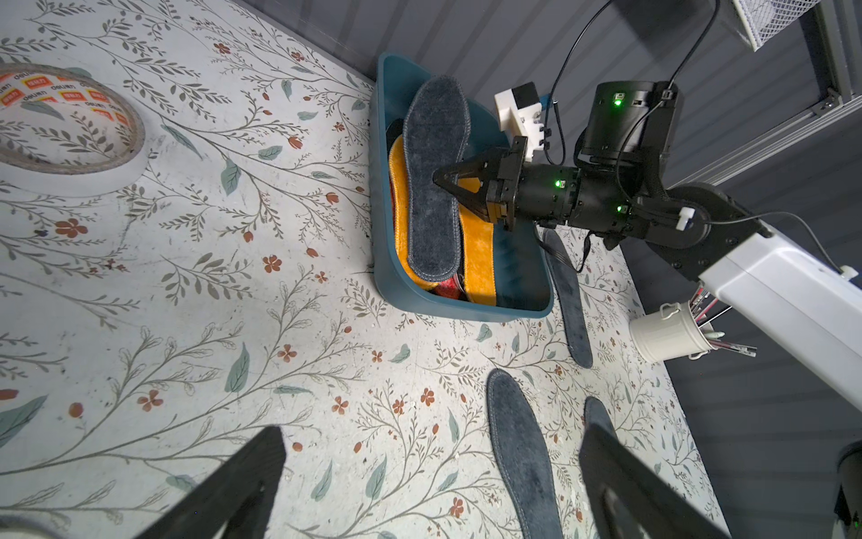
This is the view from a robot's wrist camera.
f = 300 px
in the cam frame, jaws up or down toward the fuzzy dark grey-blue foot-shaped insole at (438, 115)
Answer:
Up
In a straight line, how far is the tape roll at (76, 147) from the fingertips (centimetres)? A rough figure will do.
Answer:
33 centimeters
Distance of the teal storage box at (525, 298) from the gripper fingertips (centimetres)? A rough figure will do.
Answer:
35 centimeters
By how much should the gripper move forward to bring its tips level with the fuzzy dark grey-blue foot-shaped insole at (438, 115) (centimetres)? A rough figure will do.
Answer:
35 centimeters
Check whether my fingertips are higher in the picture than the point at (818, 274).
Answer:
No
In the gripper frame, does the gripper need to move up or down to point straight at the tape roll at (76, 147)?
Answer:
Up
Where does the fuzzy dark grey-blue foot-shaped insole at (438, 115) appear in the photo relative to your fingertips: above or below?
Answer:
Above
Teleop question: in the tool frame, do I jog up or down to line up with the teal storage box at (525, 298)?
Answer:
Down
